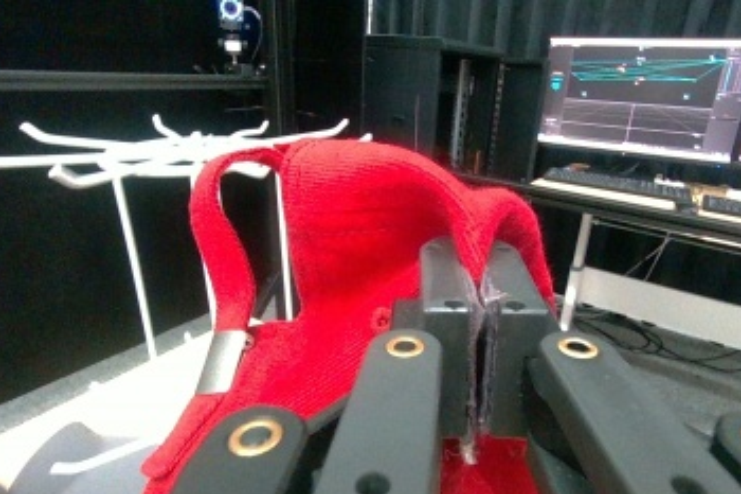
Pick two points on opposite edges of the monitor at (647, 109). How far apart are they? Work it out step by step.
Physical size ~ 34.2 cm
Edge pixels: (643, 153), (654, 39)
Apparent size = sqrt((654 - 643)**2 + (153 - 39)**2) = 115 px
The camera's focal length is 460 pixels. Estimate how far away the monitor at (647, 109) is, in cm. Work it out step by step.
Depth = focal length * physical size / apparent size = 460 * 34.2 / 115 = 136.8 cm
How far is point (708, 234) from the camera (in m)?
0.992
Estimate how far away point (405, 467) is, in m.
0.053
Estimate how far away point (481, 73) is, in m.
2.080
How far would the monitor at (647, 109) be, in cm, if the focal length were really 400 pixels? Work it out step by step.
Depth = focal length * physical size / apparent size = 400 * 34.2 / 115 = 119.0 cm
